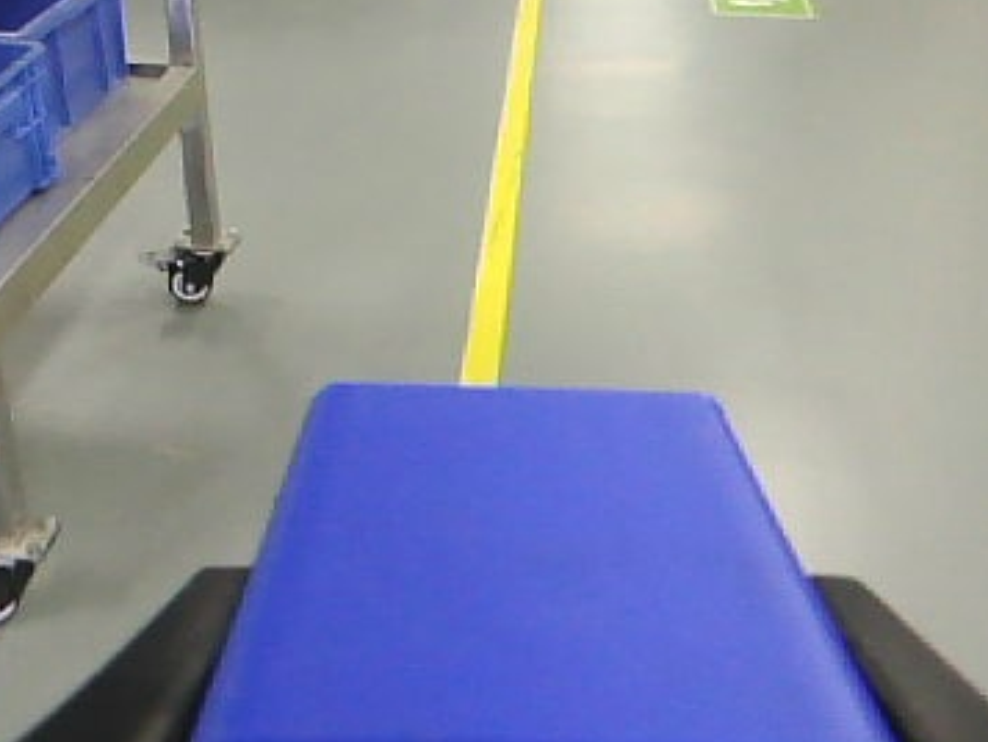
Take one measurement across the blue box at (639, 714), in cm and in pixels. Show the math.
Actual size ≈ 4.5 cm
Endpoints: (203, 714), (878, 714)
Size in pixels = 878 − 203 = 675 px
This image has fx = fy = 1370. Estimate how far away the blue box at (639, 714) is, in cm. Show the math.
Depth = focal length × actual size ÷ size in pixels = 1370 × 4.5 ÷ 675 = 9.1 cm
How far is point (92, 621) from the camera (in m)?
1.530
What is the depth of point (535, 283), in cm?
224.8
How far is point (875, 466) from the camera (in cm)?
184.4
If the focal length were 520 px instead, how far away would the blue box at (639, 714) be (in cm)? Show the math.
Depth = focal length × actual size ÷ size in pixels = 520 × 4.5 ÷ 675 = 3.5 cm
